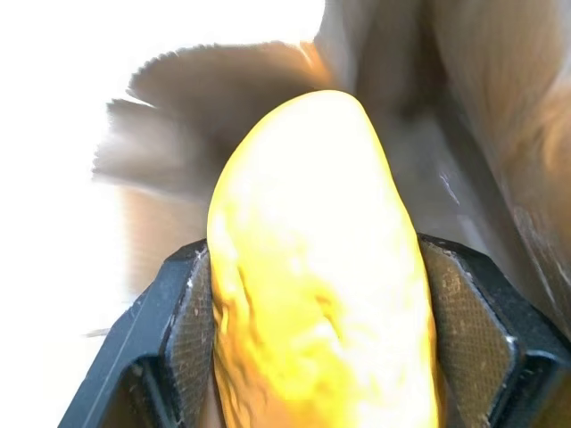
1. What's the 3D distance point (182, 315) to point (465, 382)?
Options: 6 centimeters | 1 centimeter | 2 centimeters | 3 centimeters
6 centimeters
2. Point (539, 411) — depth?
Options: 3 centimeters | 6 centimeters
6 centimeters
3. Find the depth of point (389, 248).
Options: 7 centimeters | 4 centimeters | 13 centimeters
7 centimeters
